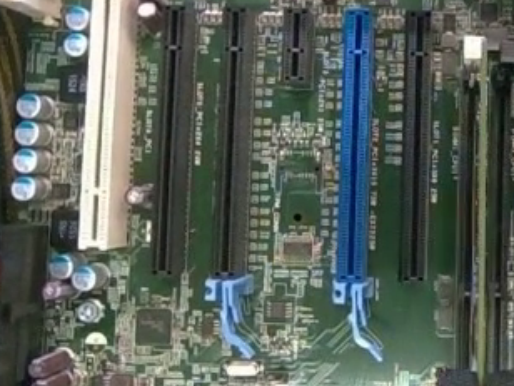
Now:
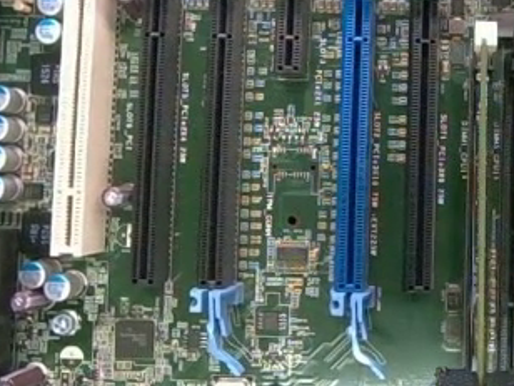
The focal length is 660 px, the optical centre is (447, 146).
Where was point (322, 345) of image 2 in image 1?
[325, 331]
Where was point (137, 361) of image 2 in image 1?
[156, 346]
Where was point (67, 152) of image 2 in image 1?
[93, 155]
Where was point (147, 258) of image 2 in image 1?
[166, 251]
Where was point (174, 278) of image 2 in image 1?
[190, 270]
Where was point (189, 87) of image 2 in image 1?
[203, 96]
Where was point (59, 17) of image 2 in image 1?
[85, 32]
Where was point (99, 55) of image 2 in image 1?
[122, 67]
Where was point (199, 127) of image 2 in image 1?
[212, 132]
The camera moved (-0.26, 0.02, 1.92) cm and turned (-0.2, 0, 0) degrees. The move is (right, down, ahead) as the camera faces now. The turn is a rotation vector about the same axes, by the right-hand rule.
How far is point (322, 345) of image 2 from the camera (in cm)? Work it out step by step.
In image 1: (325, 331)
Lens distortion: small
Without the rotation = (325, 331) rotated by (0.2, 0, 0) degrees = (325, 329)
Parallax in y = 329 - 345 = -16 px
Pixels from centre = 329 - 146 = 183 px
Depth = (focal length · move down - pixels from centre · move ahead) / parallax = (660 · 0.02 - 183 · 1.92) / (-16) = (13.2 - 351.36) / (-16) = -338.16 / (-16) = 21.1 cm
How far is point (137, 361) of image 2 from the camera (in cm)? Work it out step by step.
In image 1: (156, 346)
Lens distortion: small
Without the rotation = (156, 346) rotated by (0.2, 0, 0) degrees = (156, 343)
Parallax in x = 156 - 137 = 19 px
Pixels from centre = 156 - 447 = -291 px
Depth = (focal length · move right - pixels from centre · move ahead) / parallax = (660 · (-0.26) - (-291) · 1.92) / 19 = (-171.6 - (-558.72)) / 19 = 387.12 / 19 = 20.4 cm
